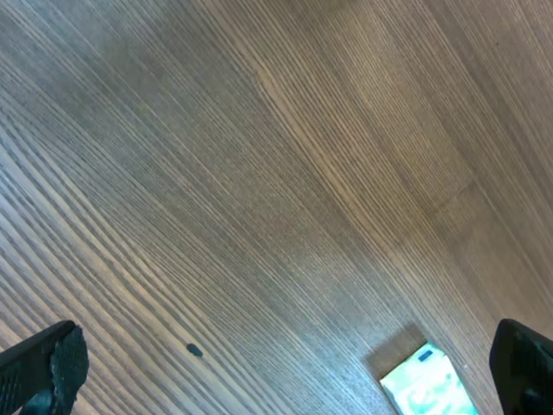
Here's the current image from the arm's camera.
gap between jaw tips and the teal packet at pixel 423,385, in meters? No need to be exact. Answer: 0.26 m
